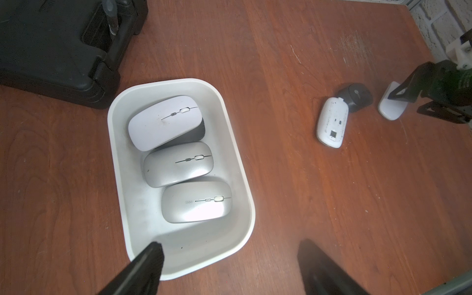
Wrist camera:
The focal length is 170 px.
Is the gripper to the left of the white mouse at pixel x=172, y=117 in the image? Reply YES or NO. NO
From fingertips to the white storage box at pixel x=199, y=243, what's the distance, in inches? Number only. 7.5
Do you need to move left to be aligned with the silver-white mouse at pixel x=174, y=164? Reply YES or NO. YES
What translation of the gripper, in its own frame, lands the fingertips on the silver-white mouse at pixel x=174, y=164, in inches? 3.6 left, then 1.8 down, then 6.4 forward
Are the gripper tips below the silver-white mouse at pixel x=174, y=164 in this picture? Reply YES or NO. YES
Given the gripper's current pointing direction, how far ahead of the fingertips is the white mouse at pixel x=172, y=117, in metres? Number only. 0.185
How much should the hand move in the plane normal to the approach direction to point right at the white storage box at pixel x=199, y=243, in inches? 2.0 left, then 5.8 down
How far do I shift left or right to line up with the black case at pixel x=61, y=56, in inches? 9.4 left
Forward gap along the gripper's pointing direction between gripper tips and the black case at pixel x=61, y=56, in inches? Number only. 7.9
